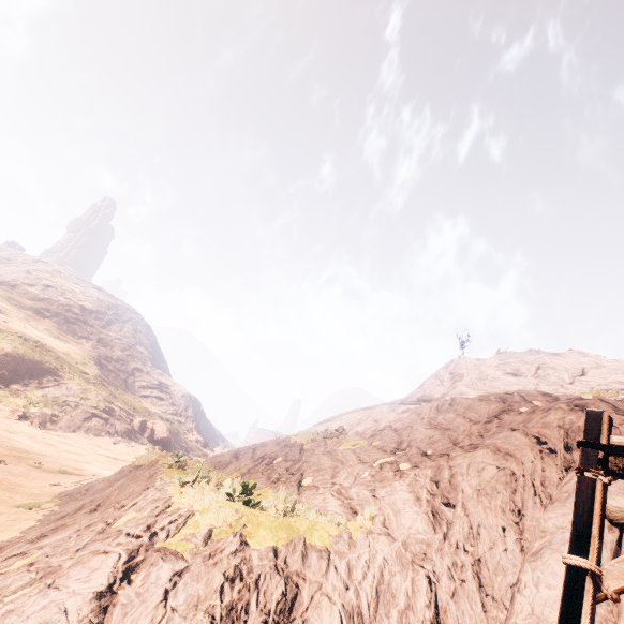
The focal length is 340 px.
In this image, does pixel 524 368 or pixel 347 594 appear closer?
pixel 347 594

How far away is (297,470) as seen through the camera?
9.75m

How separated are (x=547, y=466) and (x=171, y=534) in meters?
7.05

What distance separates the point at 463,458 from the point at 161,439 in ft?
127

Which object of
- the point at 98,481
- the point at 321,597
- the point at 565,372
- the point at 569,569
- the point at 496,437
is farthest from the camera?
the point at 565,372

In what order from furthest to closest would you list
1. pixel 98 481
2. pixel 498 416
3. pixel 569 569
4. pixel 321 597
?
pixel 98 481
pixel 498 416
pixel 321 597
pixel 569 569

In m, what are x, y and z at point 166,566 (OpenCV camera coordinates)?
(-1.82, 3.21, 4.25)

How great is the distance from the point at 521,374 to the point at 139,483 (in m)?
33.6

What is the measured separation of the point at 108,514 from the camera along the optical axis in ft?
21.7

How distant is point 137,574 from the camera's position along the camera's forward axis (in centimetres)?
405

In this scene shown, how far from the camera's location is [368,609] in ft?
15.5

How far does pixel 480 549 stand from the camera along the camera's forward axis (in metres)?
5.99

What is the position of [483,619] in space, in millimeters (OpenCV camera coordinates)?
(2622, 4720, 5109)

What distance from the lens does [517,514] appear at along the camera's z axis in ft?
20.9

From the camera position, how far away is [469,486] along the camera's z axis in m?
7.15

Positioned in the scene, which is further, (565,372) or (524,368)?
(524,368)

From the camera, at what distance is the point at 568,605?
3.25 m

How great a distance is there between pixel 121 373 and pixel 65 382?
22644mm

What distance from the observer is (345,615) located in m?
4.50

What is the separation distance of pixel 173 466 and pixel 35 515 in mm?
3305

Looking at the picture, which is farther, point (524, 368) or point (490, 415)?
point (524, 368)

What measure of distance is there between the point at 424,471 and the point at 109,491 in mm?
8888

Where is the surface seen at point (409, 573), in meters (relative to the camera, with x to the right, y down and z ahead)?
(1.59, 4.28, 5.48)
